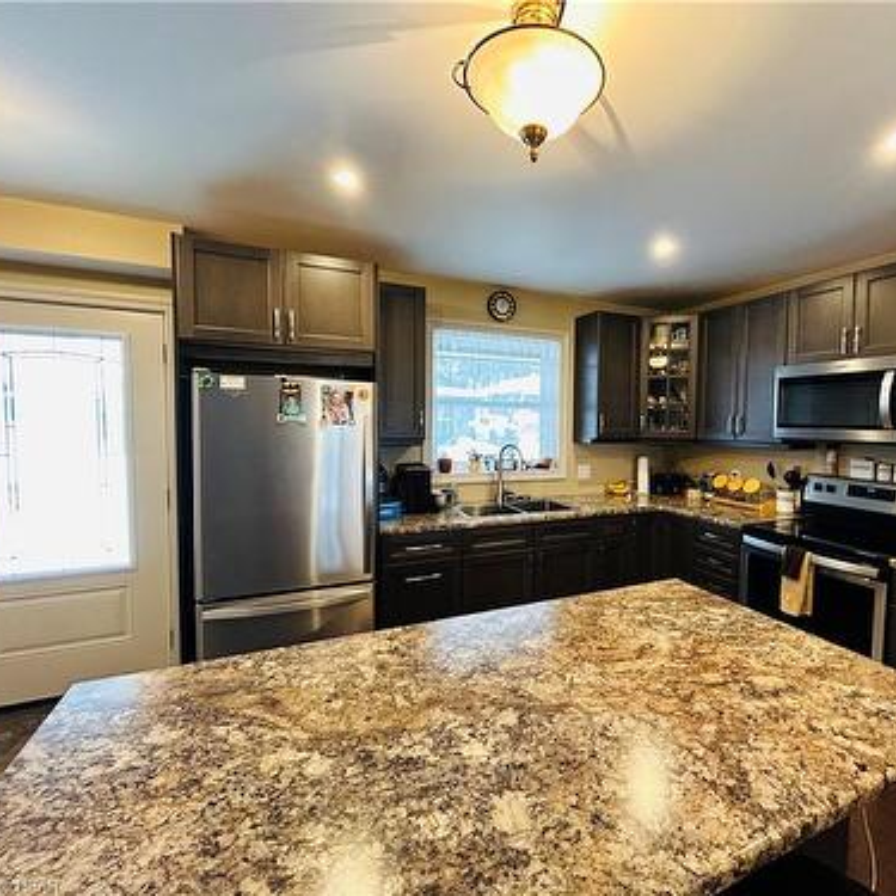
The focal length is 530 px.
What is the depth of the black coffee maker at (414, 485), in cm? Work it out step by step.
Opposite edges: (414, 462), (414, 514)
Actual span ~ 32.5 cm
Apparent span = 514 - 462 = 52 px
Depth = focal length * actual span / apparent span = 530 * 32.5 / 52 = 331.2 cm
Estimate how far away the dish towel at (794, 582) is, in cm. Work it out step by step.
Opposite edges: (798, 547), (795, 618)
Actual span ~ 35.1 cm
Apparent span = sqrt((798 - 795)**2 + (618 - 547)**2) = 71 px
Depth = focal length * actual span / apparent span = 530 * 35.1 / 71 = 262.0 cm
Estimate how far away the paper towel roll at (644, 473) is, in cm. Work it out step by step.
Opposite edges: (643, 455), (643, 496)
Actual span ~ 32.2 cm
Apparent span = 496 - 455 = 41 px
Depth = focal length * actual span / apparent span = 530 * 32.2 / 41 = 416.2 cm
